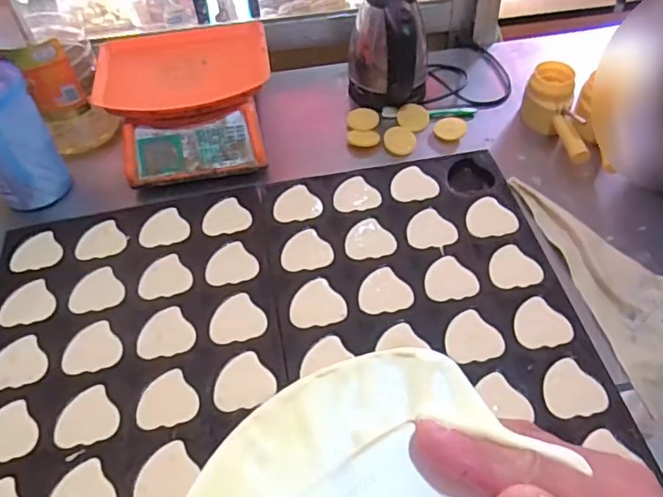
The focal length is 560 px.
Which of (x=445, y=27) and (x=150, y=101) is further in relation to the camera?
(x=445, y=27)

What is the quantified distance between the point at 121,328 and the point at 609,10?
216.1 centimetres

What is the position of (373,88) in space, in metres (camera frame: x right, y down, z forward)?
(0.081, -0.302, 1.068)

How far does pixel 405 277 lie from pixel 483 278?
0.111 metres

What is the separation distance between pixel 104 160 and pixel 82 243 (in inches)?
9.42

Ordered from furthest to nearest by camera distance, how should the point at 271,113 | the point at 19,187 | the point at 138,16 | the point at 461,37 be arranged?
the point at 138,16, the point at 461,37, the point at 271,113, the point at 19,187

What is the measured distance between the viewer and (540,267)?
80.5cm

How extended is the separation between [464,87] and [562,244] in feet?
1.370

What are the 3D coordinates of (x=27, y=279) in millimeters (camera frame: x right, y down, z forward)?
(-450, 47, 855)

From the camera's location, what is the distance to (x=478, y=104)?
1084mm

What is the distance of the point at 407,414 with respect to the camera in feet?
0.768

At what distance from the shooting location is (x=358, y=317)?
2.530 ft

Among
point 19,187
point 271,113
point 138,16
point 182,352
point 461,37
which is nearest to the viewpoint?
point 182,352

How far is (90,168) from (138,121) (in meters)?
0.165

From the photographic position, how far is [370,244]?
0.846 metres

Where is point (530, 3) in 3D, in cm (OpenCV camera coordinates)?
(82.0, -100.7, 230.1)

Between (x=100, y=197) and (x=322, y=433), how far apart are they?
2.804 feet

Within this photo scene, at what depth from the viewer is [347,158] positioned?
1009mm

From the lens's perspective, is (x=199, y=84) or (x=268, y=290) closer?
(x=268, y=290)

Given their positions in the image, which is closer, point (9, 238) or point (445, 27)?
point (9, 238)

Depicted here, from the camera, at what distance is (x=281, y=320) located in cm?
77.5

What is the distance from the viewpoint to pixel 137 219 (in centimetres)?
91.8

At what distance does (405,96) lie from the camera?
40.00 inches
